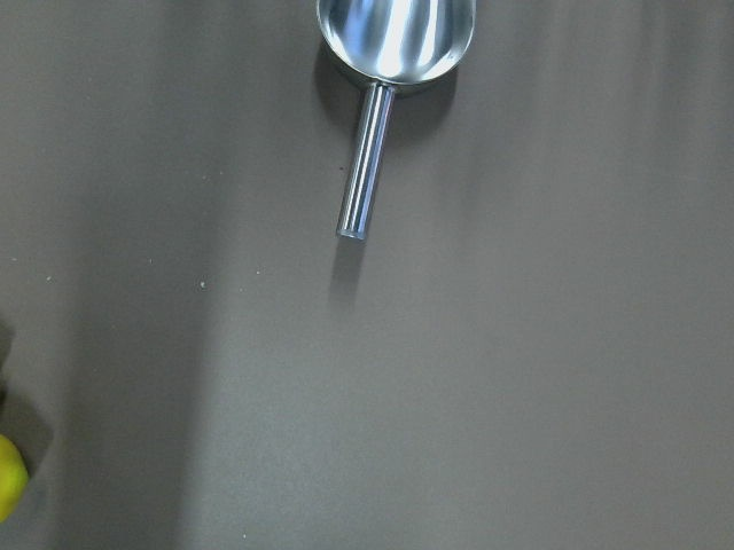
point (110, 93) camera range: 34cm
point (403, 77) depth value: 34cm
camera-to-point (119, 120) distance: 34cm
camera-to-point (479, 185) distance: 37cm
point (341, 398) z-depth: 37cm
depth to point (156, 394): 35cm
